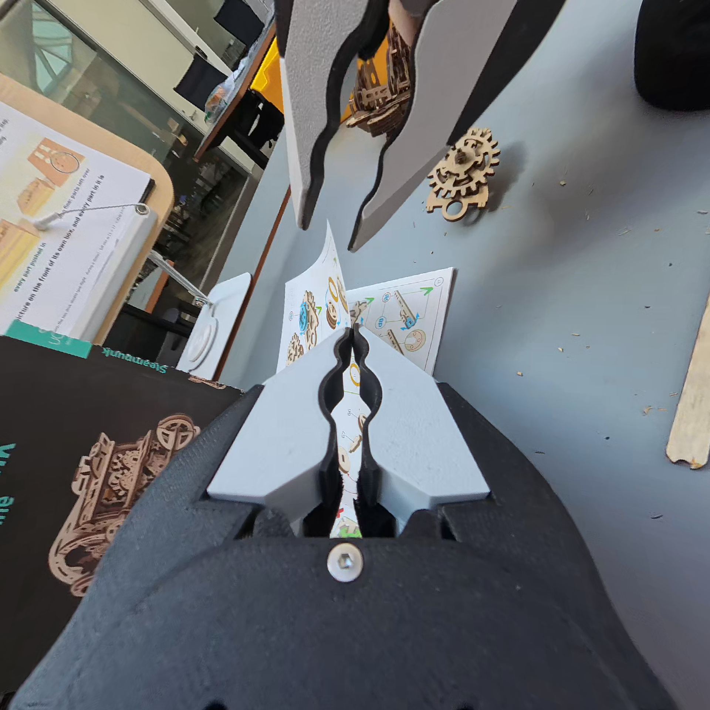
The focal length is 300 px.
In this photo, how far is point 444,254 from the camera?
0.196 m

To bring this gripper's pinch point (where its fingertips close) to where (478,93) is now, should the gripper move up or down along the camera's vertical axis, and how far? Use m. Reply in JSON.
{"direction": "up", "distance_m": 0.080}

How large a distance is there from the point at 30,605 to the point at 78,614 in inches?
8.61

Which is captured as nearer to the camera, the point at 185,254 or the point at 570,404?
the point at 570,404

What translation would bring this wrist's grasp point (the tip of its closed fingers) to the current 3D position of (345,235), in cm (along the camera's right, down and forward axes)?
(-0.9, -10.3, 14.0)

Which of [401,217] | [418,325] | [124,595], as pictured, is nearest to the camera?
[124,595]

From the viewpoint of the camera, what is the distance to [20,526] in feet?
0.561

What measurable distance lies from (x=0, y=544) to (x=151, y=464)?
0.076 meters

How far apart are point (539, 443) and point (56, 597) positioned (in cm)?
28.7

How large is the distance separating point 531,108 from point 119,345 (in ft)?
4.347

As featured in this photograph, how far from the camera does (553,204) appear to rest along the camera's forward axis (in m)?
0.158

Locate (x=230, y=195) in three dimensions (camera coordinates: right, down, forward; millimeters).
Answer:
(-1914, -2460, 4582)

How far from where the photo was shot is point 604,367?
0.118 metres

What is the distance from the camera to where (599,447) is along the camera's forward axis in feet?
0.361

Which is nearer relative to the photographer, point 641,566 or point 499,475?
point 499,475

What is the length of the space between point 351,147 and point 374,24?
28.6 cm

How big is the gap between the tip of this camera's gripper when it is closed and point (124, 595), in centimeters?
12.2

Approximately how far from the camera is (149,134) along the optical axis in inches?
141.20

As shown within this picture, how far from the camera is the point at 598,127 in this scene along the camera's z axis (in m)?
0.158

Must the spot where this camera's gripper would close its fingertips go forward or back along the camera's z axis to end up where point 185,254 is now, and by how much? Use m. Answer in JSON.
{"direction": "forward", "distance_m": 4.798}

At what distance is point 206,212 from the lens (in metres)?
4.951

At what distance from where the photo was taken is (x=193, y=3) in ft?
12.891

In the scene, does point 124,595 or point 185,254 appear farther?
point 185,254

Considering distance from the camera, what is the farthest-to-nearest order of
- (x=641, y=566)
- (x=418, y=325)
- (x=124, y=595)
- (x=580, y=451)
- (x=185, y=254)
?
(x=185, y=254) → (x=418, y=325) → (x=580, y=451) → (x=641, y=566) → (x=124, y=595)

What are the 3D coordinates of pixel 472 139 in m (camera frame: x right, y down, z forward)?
(0.072, -0.132, 0.182)

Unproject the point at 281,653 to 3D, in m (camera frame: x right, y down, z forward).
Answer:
(-0.010, 0.041, 0.041)

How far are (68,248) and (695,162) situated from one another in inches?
18.17
